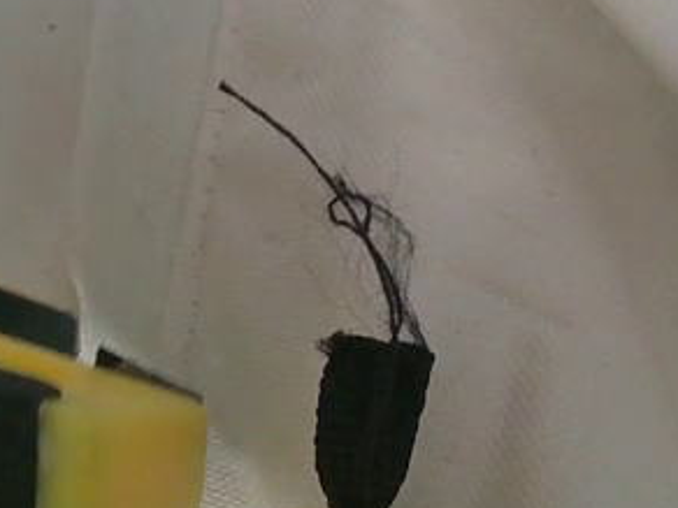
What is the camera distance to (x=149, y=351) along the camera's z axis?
0.155 m

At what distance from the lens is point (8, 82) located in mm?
172

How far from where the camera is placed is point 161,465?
0.285ft

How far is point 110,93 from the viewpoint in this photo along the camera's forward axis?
6.17 inches

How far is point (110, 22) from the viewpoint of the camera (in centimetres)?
15.6

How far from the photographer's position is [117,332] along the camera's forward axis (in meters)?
0.158

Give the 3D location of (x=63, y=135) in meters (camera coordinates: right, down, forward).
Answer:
(-0.050, -0.021, 0.165)

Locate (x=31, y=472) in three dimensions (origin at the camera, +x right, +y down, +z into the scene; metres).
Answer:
(-0.023, 0.017, 0.070)

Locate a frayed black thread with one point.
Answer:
[351, 216]

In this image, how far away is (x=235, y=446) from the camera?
15.1 cm

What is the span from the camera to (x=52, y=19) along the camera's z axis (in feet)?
0.543
